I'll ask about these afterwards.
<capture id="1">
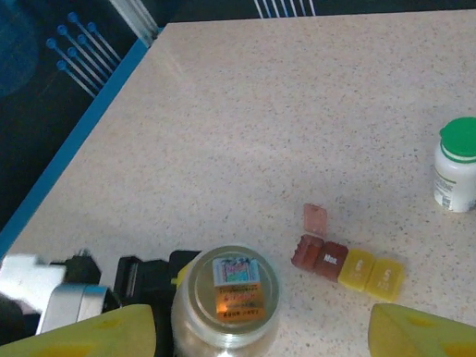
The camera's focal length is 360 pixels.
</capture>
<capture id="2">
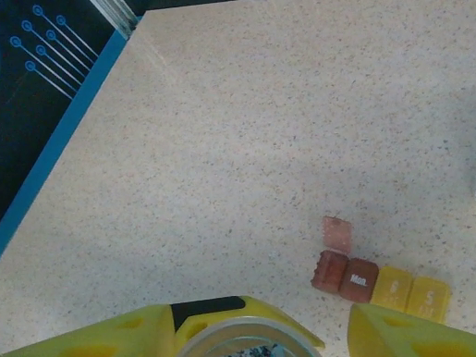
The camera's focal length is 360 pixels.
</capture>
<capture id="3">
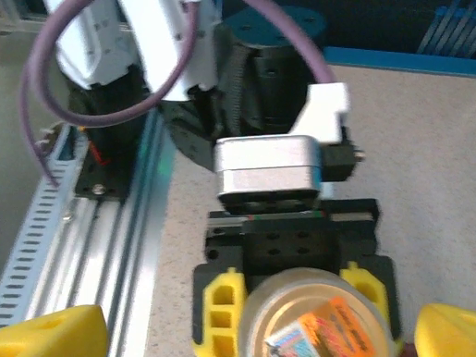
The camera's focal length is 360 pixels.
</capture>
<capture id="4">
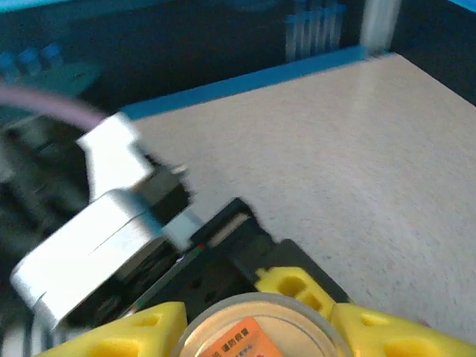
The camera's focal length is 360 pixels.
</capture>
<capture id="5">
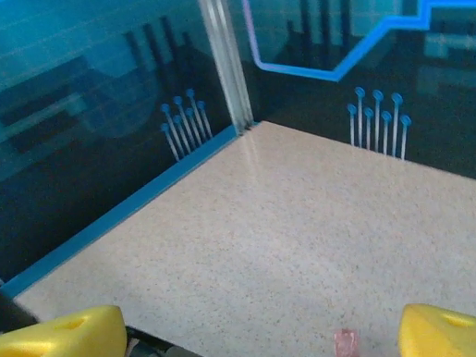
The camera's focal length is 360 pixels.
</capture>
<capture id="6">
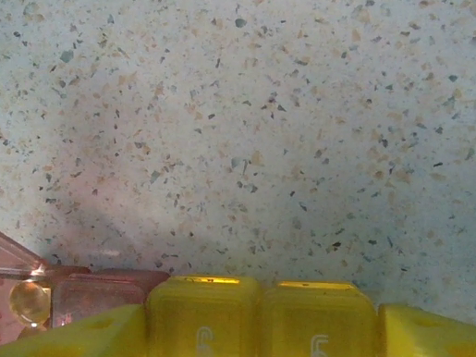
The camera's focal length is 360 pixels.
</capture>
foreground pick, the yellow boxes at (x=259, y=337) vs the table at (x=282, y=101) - The yellow boxes.
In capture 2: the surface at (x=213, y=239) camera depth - 0.438 m.
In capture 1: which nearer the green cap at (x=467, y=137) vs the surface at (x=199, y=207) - The green cap at (x=467, y=137).
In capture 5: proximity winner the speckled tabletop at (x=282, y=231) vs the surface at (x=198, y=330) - The surface at (x=198, y=330).
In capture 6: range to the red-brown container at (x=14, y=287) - 0.106 m.
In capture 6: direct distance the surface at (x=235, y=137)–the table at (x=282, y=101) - 0.019 m.
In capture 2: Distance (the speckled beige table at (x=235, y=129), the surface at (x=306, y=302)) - 0.253 m.
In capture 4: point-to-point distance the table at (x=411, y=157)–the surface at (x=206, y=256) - 0.491 m.
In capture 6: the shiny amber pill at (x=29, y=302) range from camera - 0.104 m.
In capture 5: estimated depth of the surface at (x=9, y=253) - 0.678 m.
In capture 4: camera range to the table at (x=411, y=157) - 0.559 m.
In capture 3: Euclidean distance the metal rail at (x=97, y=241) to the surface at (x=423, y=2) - 0.705 m.
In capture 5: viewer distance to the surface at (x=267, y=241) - 0.604 m.
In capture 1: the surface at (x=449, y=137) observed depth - 0.310 m.
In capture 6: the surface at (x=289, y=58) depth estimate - 0.114 m.
